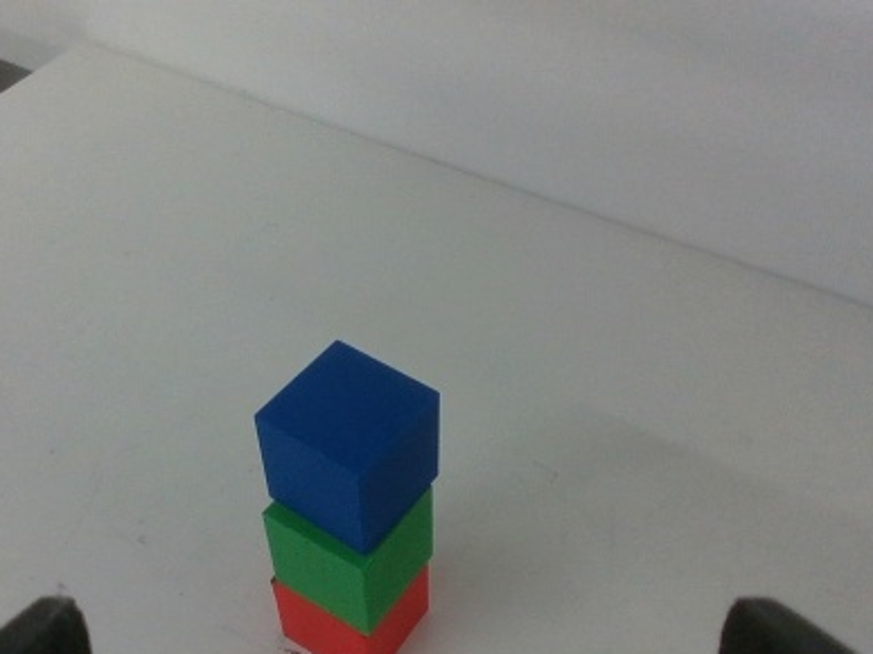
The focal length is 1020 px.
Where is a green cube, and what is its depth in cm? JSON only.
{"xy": [348, 582], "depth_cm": 40.1}
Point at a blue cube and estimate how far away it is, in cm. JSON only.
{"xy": [348, 427], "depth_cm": 36.5}
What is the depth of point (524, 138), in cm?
66.0
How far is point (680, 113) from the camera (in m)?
0.585
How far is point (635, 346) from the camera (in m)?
0.593
